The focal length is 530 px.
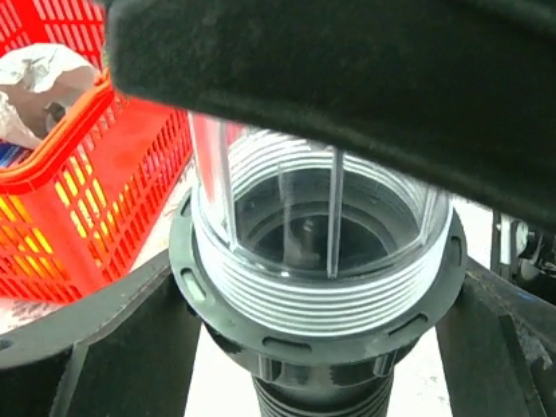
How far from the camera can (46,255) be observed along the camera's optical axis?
538 millimetres

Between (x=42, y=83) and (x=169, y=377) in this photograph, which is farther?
(x=42, y=83)

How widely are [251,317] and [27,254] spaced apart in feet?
1.641

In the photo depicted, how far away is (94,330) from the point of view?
3.42 inches

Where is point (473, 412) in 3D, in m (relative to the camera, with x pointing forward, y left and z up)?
(0.106, -0.040, -0.042)

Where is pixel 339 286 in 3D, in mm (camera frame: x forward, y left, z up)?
(97, -12, -14)

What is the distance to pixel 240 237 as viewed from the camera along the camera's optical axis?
0.101 metres

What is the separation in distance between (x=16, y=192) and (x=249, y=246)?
0.395m

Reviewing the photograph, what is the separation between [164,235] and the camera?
0.699 meters

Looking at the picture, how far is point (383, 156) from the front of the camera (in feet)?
0.204

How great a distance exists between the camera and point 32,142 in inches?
27.77

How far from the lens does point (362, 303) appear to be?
0.099m

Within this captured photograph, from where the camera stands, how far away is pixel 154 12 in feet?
0.174

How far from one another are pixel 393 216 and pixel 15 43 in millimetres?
858

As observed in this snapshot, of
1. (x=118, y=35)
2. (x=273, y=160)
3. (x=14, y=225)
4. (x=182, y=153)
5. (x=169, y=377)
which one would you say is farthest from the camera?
(x=182, y=153)

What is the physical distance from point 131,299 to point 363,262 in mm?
44

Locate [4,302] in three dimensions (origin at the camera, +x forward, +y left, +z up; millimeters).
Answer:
(651, 321, -110)

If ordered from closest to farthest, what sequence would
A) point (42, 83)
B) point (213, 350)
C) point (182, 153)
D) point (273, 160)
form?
point (273, 160)
point (213, 350)
point (42, 83)
point (182, 153)

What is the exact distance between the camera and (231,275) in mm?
104

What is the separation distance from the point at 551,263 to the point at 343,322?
474 millimetres

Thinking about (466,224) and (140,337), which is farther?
(466,224)

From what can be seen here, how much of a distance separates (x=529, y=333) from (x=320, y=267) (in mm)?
37

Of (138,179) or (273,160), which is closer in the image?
(273,160)
